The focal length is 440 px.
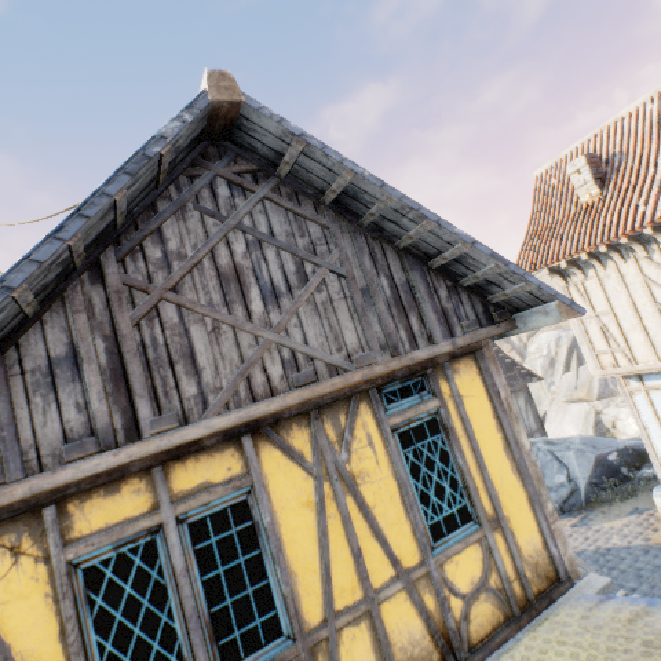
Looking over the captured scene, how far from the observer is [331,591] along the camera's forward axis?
4.17 m

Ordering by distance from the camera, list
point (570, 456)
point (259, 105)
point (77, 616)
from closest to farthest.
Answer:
point (77, 616), point (259, 105), point (570, 456)

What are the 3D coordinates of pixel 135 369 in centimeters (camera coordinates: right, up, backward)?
(-160, -30, -362)

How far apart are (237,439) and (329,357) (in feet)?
3.78

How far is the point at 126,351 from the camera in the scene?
11.9ft

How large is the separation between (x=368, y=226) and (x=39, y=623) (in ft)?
14.5

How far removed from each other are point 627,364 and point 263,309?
32.7 ft

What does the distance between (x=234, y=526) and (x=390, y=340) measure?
229 cm

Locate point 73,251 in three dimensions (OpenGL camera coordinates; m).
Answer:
(-1.92, 0.60, -3.22)

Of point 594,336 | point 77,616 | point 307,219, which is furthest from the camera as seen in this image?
point 594,336

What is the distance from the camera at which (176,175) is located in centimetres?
411

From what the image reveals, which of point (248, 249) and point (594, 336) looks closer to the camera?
point (248, 249)

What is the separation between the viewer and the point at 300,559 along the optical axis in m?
4.14

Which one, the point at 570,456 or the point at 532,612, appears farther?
the point at 570,456

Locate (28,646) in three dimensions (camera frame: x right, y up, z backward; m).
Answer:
(-2.12, -2.19, -3.24)

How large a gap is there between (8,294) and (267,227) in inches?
91.6

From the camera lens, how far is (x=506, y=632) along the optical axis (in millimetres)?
4805

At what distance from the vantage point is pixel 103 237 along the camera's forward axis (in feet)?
12.0

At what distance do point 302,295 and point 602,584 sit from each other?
4.53 meters

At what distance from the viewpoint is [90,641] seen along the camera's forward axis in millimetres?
3388

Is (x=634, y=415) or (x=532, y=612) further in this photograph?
(x=634, y=415)

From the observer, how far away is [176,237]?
159 inches

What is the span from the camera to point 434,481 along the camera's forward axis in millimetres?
4899
